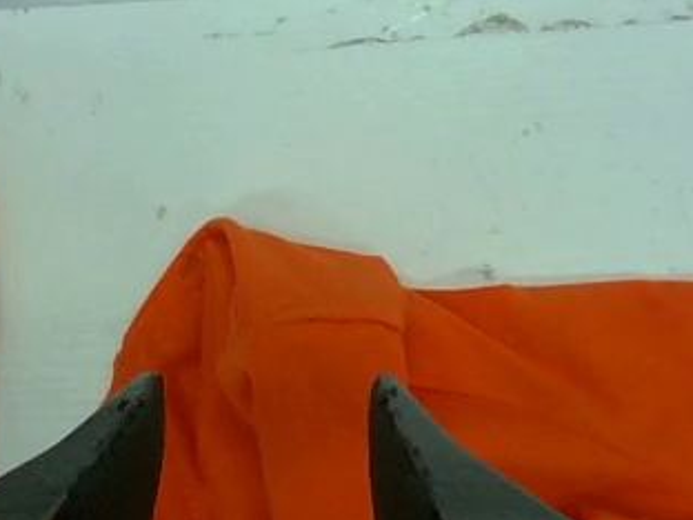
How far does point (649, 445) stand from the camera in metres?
0.261

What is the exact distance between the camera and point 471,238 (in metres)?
0.276

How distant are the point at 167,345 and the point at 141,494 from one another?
0.151 meters

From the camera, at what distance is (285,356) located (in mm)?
225

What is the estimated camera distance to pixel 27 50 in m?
0.288

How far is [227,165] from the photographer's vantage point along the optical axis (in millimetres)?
281

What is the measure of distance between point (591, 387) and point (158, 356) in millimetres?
132

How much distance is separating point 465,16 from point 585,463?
0.146 m

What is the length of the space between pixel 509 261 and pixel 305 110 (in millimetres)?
82

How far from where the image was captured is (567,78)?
0.283 metres

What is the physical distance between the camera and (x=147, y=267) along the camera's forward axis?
0.908 ft

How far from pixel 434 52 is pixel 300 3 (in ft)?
0.154

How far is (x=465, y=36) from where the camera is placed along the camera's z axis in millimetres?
286

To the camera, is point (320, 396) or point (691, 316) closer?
point (320, 396)

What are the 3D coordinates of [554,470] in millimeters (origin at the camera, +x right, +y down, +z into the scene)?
(61, 62, 256)

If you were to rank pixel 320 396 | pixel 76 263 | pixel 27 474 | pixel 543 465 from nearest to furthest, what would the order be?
pixel 27 474 < pixel 320 396 < pixel 543 465 < pixel 76 263

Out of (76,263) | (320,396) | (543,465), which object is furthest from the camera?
(76,263)

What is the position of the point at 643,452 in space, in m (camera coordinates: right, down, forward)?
(0.088, 0.058, 0.261)

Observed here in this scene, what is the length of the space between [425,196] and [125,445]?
183mm

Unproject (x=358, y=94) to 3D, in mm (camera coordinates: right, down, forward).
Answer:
(4, -54, 284)

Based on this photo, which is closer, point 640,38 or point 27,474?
point 27,474

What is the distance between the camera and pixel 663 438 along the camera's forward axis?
0.261 m

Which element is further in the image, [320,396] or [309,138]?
[309,138]
